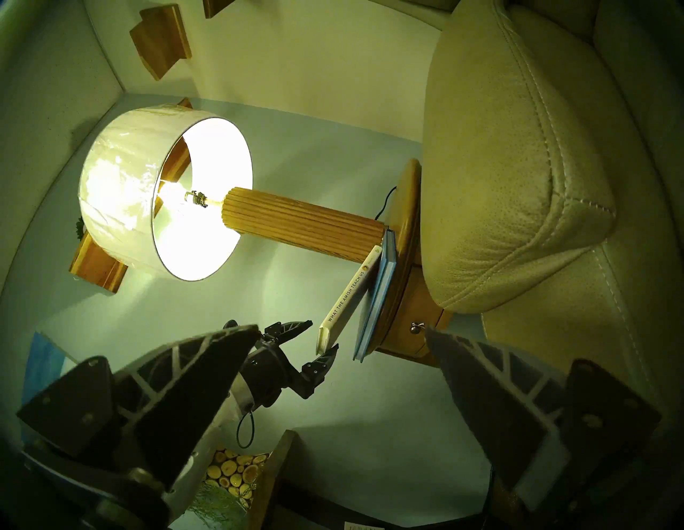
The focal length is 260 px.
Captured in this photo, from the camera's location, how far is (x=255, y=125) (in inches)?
51.57

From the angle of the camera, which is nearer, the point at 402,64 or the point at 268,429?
the point at 268,429

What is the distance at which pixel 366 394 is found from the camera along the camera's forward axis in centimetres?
84.3

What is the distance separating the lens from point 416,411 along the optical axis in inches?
32.46

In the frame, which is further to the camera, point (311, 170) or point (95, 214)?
point (311, 170)

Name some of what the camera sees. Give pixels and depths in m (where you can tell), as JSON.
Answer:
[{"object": "cream book", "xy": [347, 296]}, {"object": "blue book", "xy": [381, 296], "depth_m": 0.404}]

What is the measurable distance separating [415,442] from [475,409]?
926mm

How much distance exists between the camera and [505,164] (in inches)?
5.14

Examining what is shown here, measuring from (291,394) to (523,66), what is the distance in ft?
3.100

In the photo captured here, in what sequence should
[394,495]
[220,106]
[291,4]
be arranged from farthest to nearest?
[220,106] > [291,4] > [394,495]

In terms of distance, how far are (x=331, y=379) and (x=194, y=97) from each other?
1.692 meters

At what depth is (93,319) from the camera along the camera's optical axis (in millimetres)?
895

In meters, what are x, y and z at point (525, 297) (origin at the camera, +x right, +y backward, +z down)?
(0.127, -0.164, 0.025)

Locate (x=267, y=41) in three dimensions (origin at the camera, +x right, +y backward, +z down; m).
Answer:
(-0.308, -1.003, -0.959)

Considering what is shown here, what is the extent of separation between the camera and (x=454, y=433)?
798mm

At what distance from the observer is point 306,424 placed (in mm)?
801

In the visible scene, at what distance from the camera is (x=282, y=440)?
69.2 cm

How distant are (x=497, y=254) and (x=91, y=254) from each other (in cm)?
122.2
